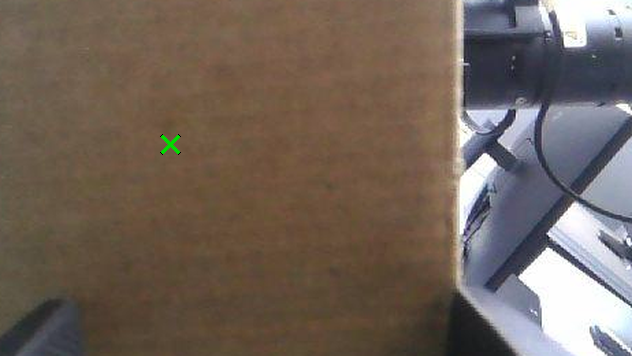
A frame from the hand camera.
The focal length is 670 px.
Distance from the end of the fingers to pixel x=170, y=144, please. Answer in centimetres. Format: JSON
{"value_cm": 4.0}
